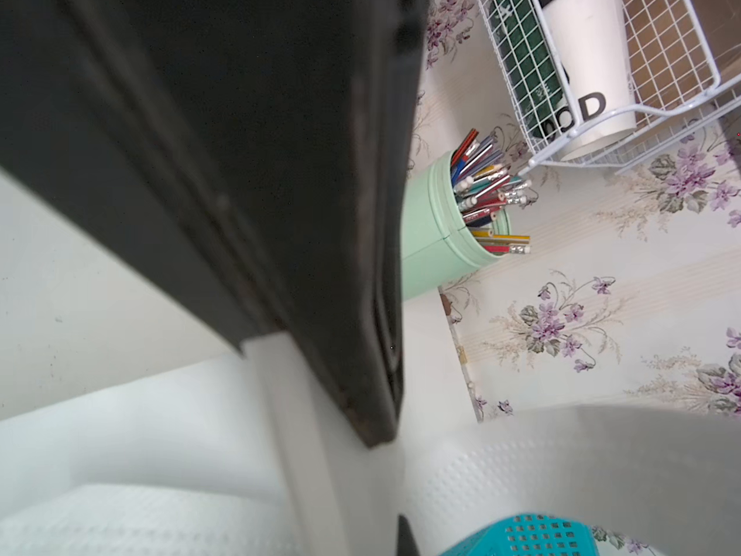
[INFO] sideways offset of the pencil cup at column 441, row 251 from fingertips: Right: 0.057 m
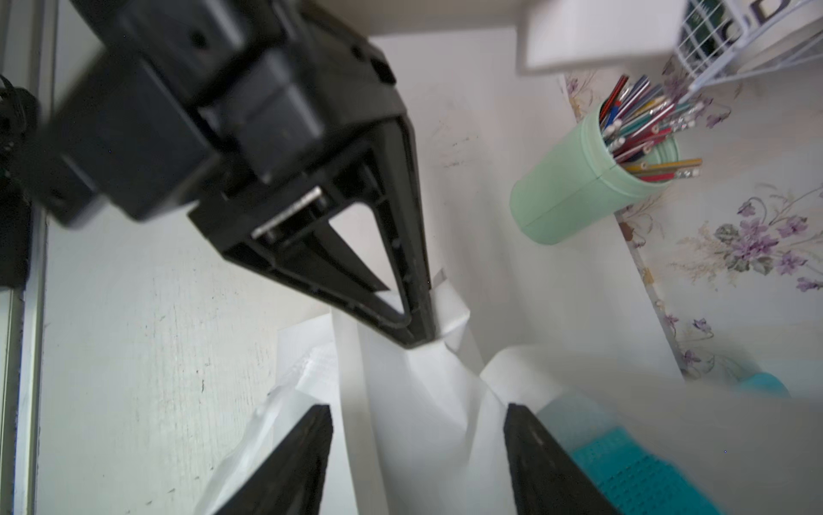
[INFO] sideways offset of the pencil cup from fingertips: Right: 0.176 m
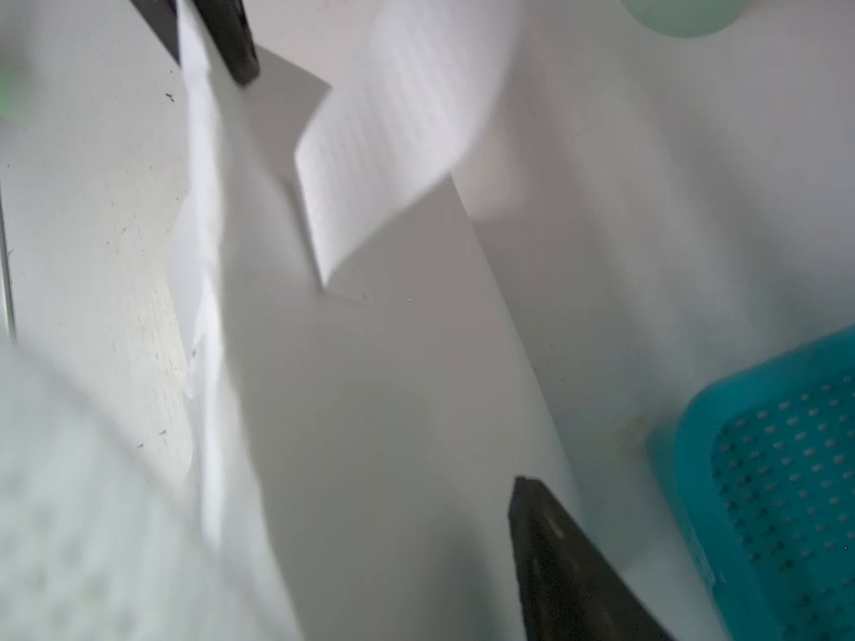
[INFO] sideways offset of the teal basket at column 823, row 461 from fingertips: Right: 0.266 m
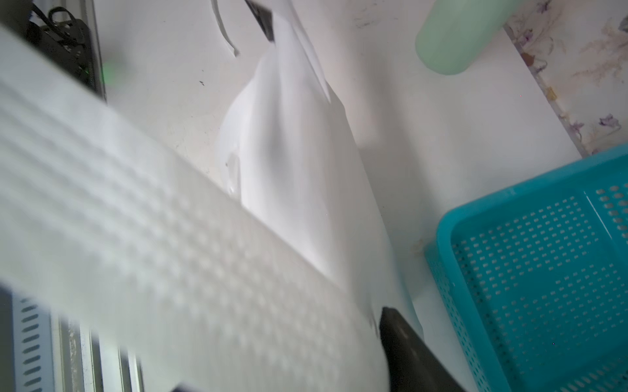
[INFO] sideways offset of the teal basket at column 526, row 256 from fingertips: Right: 0.302 m
